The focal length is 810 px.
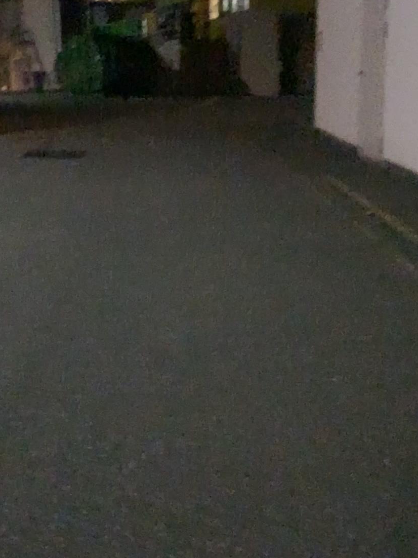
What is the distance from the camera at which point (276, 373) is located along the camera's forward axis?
3700 millimetres

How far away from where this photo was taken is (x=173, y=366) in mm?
3757

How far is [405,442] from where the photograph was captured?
10.2 ft

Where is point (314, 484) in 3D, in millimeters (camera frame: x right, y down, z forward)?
(352, 689, 2801)

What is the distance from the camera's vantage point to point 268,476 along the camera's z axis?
284cm

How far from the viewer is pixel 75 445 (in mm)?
3001

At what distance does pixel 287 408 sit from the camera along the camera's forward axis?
3.37 m

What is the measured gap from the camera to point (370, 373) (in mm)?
3724

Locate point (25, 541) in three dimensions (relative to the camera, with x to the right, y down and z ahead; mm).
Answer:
(-542, 772, 2428)

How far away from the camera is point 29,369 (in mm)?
3678

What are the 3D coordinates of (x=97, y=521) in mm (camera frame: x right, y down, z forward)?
(-343, 746, 2535)

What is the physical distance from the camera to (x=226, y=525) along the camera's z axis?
254 cm
